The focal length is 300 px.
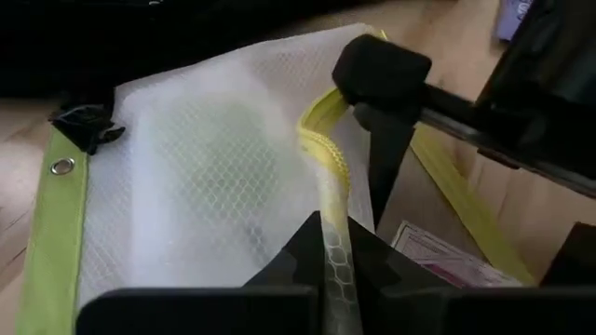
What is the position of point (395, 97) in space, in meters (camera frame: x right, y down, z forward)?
(0.041, -0.031, 0.130)

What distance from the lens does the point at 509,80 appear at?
0.12m

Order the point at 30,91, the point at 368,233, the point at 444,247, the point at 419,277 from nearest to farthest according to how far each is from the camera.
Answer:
the point at 419,277 < the point at 368,233 < the point at 444,247 < the point at 30,91

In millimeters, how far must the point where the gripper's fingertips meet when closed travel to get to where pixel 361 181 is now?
59

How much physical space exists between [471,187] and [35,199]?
0.863ft

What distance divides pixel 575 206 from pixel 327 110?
169mm

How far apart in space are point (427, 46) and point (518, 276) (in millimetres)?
199

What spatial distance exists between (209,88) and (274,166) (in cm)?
7.5

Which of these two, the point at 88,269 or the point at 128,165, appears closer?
the point at 88,269

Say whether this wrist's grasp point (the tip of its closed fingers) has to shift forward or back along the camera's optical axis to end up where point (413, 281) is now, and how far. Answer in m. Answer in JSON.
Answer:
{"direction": "back", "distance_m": 0.051}

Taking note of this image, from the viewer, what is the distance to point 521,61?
0.377 ft

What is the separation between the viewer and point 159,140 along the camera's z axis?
0.607ft

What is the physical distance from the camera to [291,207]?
16.2cm

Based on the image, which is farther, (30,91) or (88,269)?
(30,91)

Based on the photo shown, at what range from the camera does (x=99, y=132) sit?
18.8 centimetres

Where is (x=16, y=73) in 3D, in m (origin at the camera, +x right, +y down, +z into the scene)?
(-0.189, -0.065, 0.199)

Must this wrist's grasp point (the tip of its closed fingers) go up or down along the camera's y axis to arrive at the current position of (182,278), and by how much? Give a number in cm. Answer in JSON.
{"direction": "down", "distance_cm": 3.5}

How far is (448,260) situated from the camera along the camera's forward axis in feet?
0.53

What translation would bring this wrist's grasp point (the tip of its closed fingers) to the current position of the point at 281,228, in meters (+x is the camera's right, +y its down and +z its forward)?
(-0.020, 0.011, 0.048)

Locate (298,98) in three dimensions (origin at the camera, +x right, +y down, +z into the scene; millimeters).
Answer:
(-1, -46, 194)

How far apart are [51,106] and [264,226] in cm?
18.8

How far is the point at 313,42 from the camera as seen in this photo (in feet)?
0.70

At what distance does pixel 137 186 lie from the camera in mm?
175

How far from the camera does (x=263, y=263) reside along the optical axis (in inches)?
5.94

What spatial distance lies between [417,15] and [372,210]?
235 millimetres

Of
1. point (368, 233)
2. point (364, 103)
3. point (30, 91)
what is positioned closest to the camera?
point (368, 233)
